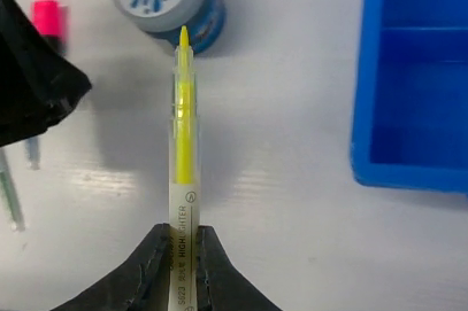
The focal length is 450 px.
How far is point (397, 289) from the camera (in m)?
0.30
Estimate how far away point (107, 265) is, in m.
0.36
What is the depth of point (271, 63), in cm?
33.7
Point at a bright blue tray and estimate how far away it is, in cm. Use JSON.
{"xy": [458, 101], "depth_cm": 29.4}
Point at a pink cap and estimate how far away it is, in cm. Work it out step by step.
Location: (46, 9)
Endpoints: (48, 0), (48, 36)
Size in pixels = 36 - 0 = 36 px
Physical size ~ 3.2 cm
Depth = focal length * physical size / size in pixels = 450 * 3.2 / 36 = 40.0 cm
